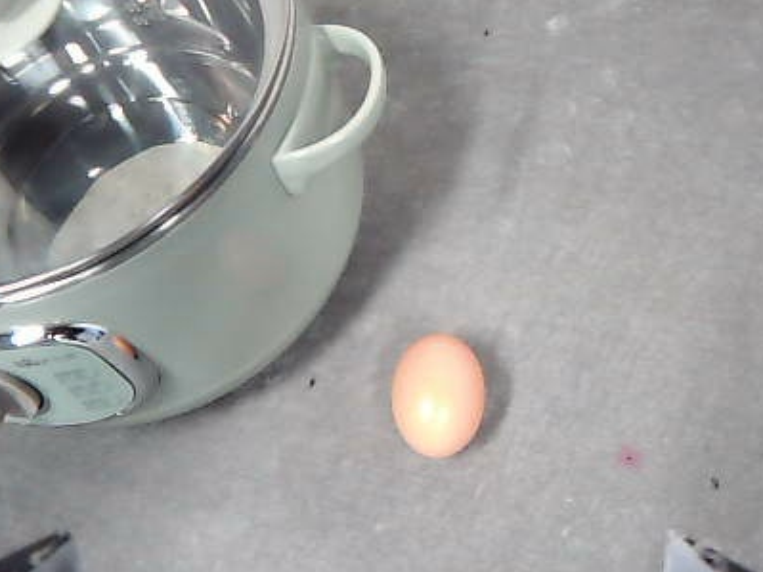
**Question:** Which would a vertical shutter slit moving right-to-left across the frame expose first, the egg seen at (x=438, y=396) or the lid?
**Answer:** The egg

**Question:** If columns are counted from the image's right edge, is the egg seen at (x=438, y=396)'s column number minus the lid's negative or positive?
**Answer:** Negative

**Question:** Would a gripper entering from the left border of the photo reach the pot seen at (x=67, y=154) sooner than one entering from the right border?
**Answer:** Yes

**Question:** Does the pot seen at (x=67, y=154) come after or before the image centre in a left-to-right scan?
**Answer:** Before

